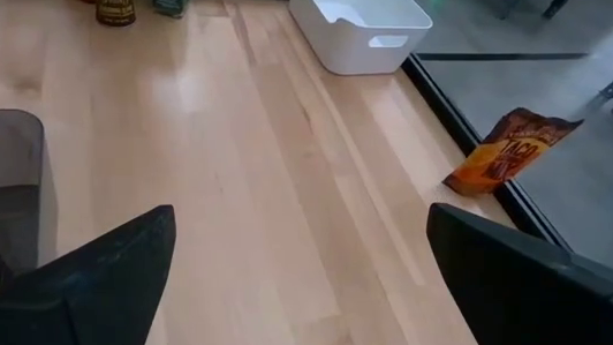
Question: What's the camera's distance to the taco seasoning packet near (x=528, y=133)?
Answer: 35.4 cm, roughly.

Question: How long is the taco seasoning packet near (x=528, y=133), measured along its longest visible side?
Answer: About 11.5 cm, I think.

